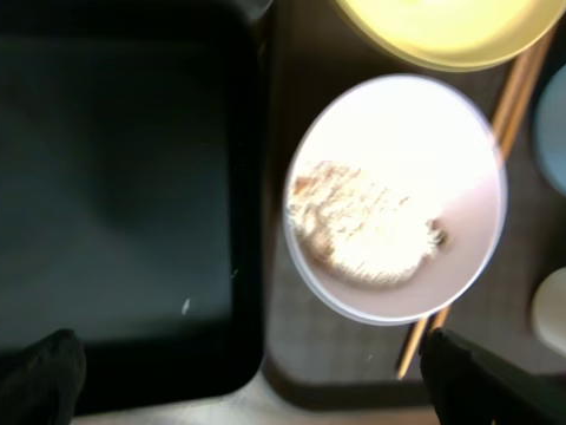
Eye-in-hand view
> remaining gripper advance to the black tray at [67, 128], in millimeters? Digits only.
124
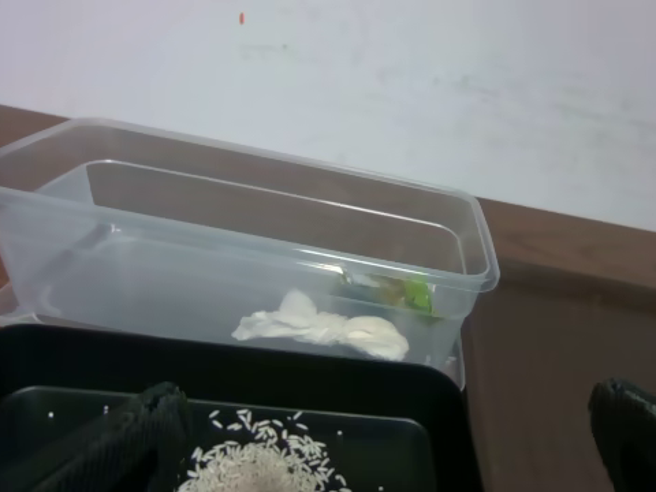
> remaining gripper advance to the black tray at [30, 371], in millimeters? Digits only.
127
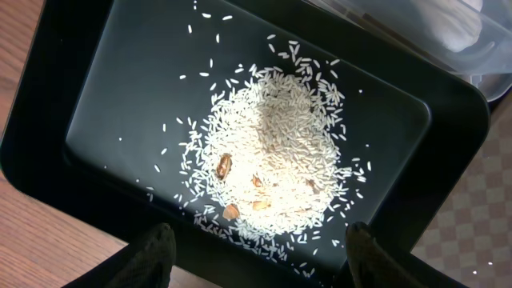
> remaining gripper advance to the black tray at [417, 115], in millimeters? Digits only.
111
